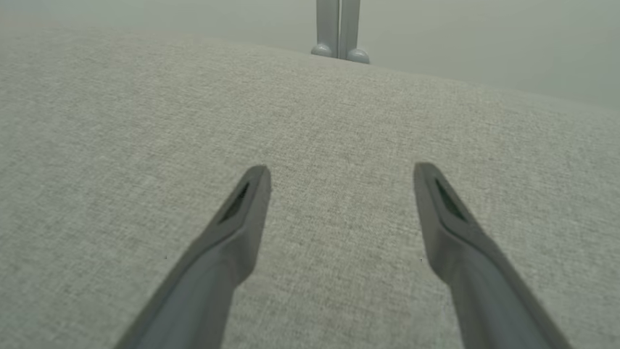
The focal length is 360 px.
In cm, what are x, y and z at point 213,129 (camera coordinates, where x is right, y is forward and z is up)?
(-5.4, 20.4, 2.5)

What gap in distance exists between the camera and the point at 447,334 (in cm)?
12.0

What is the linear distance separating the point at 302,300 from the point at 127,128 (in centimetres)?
14.5

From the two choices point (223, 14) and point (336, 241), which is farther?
point (223, 14)

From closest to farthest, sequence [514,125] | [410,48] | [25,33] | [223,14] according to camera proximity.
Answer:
[514,125], [25,33], [410,48], [223,14]

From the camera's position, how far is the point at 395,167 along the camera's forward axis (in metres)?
0.18

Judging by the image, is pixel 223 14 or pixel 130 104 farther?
pixel 223 14

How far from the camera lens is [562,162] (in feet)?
0.62

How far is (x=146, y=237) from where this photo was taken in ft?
0.49

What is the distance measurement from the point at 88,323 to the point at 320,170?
0.358 feet

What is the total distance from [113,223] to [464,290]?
0.460ft

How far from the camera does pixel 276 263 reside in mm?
141

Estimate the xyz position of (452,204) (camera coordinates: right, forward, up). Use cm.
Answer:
(3.6, 8.9, -0.8)

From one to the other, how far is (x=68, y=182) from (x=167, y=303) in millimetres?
139

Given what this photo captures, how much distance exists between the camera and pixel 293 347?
0.390 feet

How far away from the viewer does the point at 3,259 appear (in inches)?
5.67

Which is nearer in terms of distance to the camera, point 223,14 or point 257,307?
point 257,307

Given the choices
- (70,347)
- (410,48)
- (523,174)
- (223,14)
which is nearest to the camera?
(70,347)

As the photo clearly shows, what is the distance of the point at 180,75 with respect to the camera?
25.8 cm

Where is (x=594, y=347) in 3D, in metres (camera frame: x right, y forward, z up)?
(0.095, 0.117, -0.058)

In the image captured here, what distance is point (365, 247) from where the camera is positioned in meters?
0.14

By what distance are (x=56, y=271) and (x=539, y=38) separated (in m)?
0.60

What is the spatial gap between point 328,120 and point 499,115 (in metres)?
0.12
